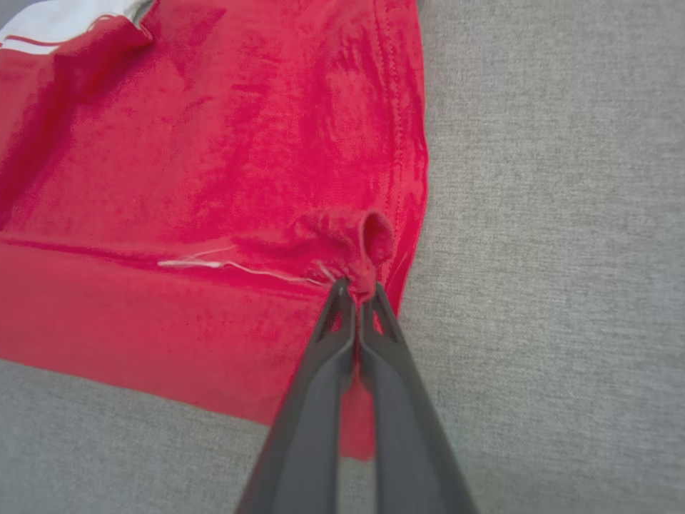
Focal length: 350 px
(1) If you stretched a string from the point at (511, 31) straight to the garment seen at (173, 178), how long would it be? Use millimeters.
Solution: Estimated: 182 millimeters.
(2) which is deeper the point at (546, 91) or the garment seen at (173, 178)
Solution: The garment seen at (173, 178) is further away.
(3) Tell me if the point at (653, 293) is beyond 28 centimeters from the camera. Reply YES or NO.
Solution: NO
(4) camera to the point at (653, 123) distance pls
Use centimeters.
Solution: Approximately 13.9 centimeters.
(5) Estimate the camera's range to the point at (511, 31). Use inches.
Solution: Its depth is about 6.6 inches.
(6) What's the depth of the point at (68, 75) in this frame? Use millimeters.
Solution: I'd say 202 millimeters.
